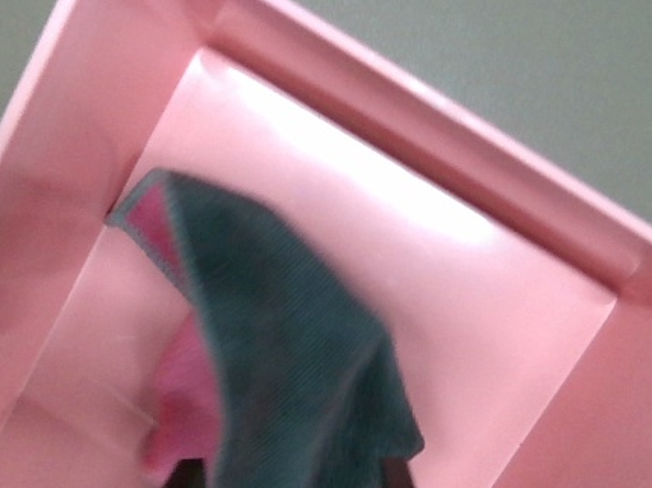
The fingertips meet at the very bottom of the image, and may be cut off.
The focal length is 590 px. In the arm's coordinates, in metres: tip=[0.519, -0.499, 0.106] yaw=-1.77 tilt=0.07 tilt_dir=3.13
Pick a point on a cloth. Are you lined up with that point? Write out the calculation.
Cloth: at (314, 405)
Going straight down, the gripper lands at: (300, 397)
Error right in the image: about 0.005 m
Error up in the image: about -0.005 m
Image right, in the arm's axes = (cos(yaw), sin(yaw)) = (cos(-1.77), sin(-1.77)) = (-0.198, -0.980)
Image up, in the arm's axes = (-sin(yaw), cos(yaw)) = (0.980, -0.198)
Move = error right * image right + error up * image up = 0.005 * (-0.198, -0.980) + (-0.005) * (0.980, -0.198) = (-0.006, -0.004) m
Goal = tip + move = (0.519, -0.499) + (-0.006, -0.004) = (0.513, -0.503) m
Length of the move = sqrt((-0.006)^2 + (-0.004)^2) = 0.007 m
Lined up (within 0.02 m)? 0.007 < 0.02, so yes
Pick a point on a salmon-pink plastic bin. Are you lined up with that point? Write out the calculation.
Salmon-pink plastic bin: at (604, 385)
Going straight down, the gripper lands at: (300, 397)
Error right in the image: about 0.133 m
Error up in the image: about -0.010 m, ignoring height (the point only appears above the landing spot because of the viewpoint)
Image right, in the arm's axes = (cos(yaw), sin(yaw)) = (cos(-1.77), sin(-1.77)) = (-0.198, -0.980)
Image up, in the arm's axes = (-sin(yaw), cos(yaw)) = (0.980, -0.198)
Move = error right * image right + error up * image up = 0.133 * (-0.198, -0.980) + (-0.010) * (0.980, -0.198) = (-0.036, -0.128) m
Goal = tip + move = (0.519, -0.499) + (-0.036, -0.128) = (0.483, -0.627) m
Length of the move = sqrt((-0.036)^2 + (-0.128)^2) = 0.133 m
Lined up (within 0.02 m)? 0.133 >= 0.02, so no
